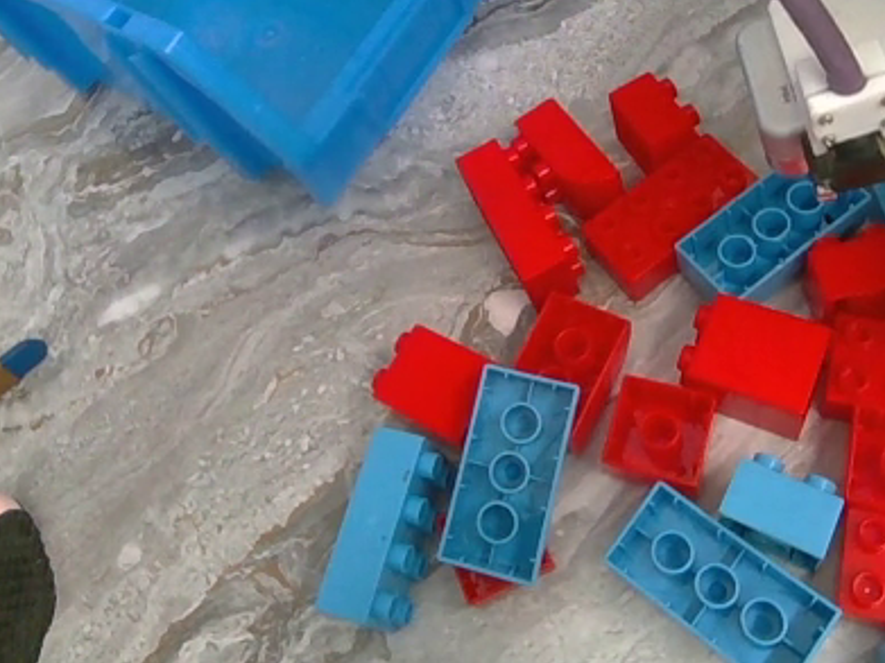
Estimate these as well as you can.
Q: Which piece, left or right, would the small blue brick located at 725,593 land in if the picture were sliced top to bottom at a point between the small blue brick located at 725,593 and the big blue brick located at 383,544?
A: right
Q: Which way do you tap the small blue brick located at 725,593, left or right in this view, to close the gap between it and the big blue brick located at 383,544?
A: left
